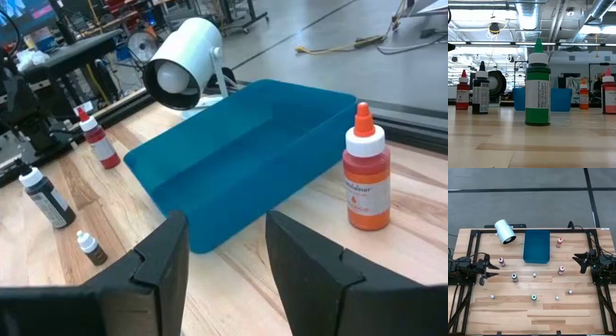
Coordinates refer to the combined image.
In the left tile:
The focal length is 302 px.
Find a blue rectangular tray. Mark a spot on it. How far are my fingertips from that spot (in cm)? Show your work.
Where the fingertips would meet: pixel (228, 221), depth: about 10.9 cm
Blue rectangular tray: pixel (244, 160), depth: about 43.5 cm
Forward = object depth - fingertip depth = 43.5 - 10.9 = 32.6 cm
Right of the fingertips: about 5.6 cm
Down from the fingertips: about -3.2 cm
Straight-line distance = sqrt(forward^2 + right^2 + down^2) = sqrt(32.6^2 + 5.6^2 + (-3.2)^2) = 33.2 cm
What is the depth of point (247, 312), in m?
0.25
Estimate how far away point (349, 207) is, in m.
0.28
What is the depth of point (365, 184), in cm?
24.5
